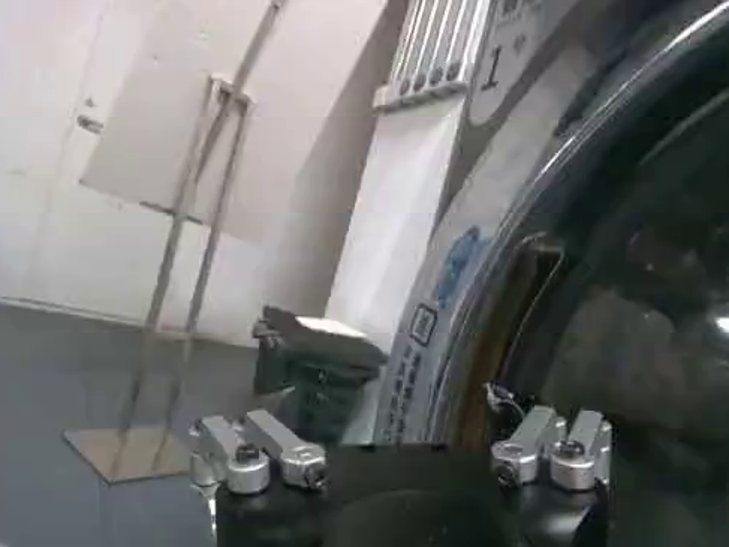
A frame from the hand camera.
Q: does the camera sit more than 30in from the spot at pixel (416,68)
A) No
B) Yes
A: B
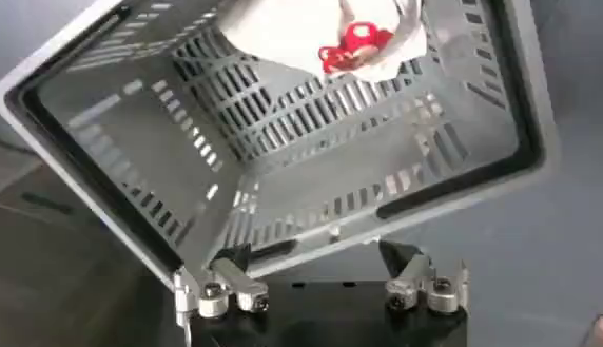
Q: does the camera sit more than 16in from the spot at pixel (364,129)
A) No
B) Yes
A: B
